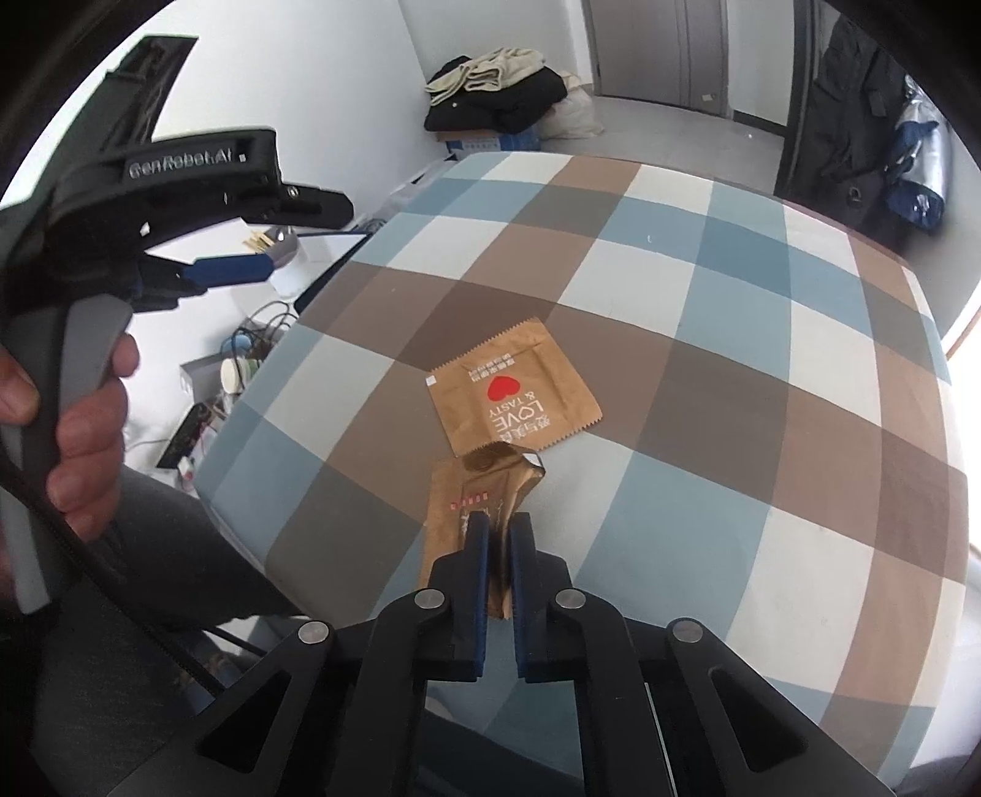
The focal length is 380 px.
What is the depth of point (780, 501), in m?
0.117
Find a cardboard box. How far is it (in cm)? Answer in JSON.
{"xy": [461, 142], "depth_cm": 108.8}
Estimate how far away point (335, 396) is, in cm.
18.6
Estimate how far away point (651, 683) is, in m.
0.063
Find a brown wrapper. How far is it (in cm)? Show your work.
Pixel: (515, 388)
Endpoints: (445, 430), (571, 365)
Size in pixels = sqrt((571 - 445)^2 + (430 - 365)^2) = 142 px
Actual size ≈ 6.2 cm
Depth = focal length * actual size / size in pixels = 380 * 6.2 / 142 = 16.6 cm
